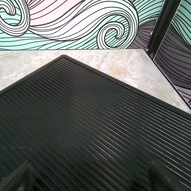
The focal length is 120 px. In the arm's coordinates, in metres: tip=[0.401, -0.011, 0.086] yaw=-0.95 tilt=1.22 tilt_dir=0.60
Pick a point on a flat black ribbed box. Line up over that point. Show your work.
Flat black ribbed box: at (89, 115)
Spot straight below the gripper: (86, 176)
Error right in the picture ≈ 0.002 m
Error up in the picture ≈ 0.067 m
Picture right, in the arm's axes = (cos(yaw), sin(yaw)) = (cos(-0.95), sin(-0.95)) = (0.582, -0.813)
Picture up, in the arm's axes = (-sin(yaw), cos(yaw)) = (0.813, 0.582)
Move = error right · picture right + error up · picture up = 0.002 · (0.582, -0.813) + 0.067 · (0.813, 0.582) = (0.056, 0.037) m
New position = tip + move = (0.401, -0.011) + (0.056, 0.037) = (0.457, 0.026) m
Distance to move = √(0.056² + 0.037²) = 0.067 m
Lined up already (within 0.02 m)? 0.067 ≥ 0.02, so no
